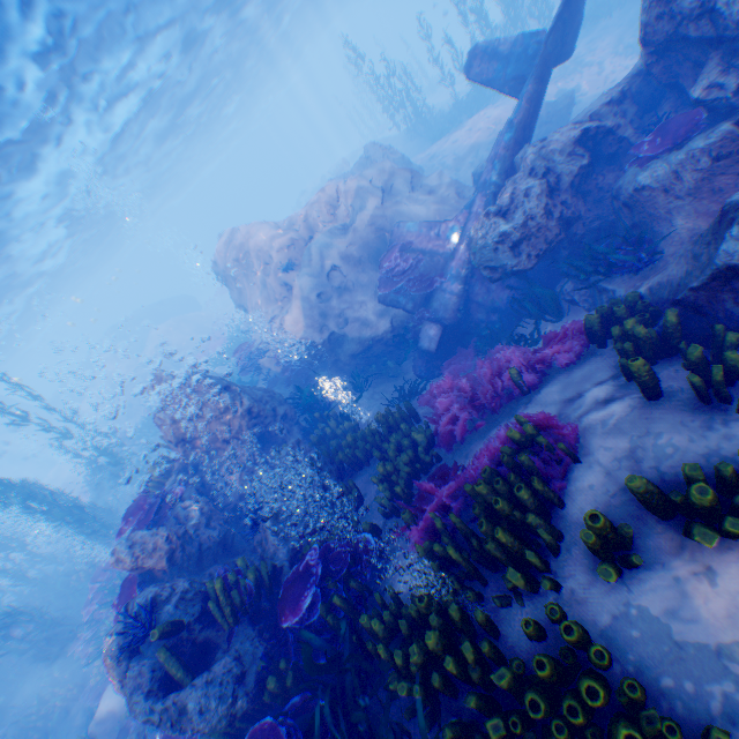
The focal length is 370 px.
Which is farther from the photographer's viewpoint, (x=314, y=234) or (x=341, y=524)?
(x=314, y=234)

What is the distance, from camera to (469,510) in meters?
5.31

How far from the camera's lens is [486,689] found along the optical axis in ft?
11.3

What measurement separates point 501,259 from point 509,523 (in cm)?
568

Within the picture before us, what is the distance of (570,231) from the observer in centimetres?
804

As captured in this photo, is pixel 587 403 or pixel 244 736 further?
pixel 244 736

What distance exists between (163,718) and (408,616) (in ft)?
11.3

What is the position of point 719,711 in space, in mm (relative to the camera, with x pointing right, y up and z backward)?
(2575, -2515, -2715)

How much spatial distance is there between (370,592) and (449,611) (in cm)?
185

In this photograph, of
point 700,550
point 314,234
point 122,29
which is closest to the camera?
point 700,550

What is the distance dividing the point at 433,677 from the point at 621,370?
4.11 m

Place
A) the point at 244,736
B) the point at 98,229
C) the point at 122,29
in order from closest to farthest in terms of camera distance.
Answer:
1. the point at 244,736
2. the point at 122,29
3. the point at 98,229

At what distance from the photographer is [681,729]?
103 inches

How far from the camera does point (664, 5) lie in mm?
5840

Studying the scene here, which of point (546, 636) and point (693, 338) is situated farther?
point (693, 338)

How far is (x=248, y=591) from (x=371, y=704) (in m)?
2.28

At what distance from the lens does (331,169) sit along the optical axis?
131 ft

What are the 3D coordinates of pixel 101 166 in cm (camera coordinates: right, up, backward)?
(-1636, 1235, -2252)

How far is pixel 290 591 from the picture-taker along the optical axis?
505cm

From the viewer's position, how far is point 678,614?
10.2ft

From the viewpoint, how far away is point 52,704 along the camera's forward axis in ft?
39.8

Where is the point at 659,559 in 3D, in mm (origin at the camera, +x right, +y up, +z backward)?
(2657, -1738, -3381)

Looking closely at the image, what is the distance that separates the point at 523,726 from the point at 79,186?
1183 inches
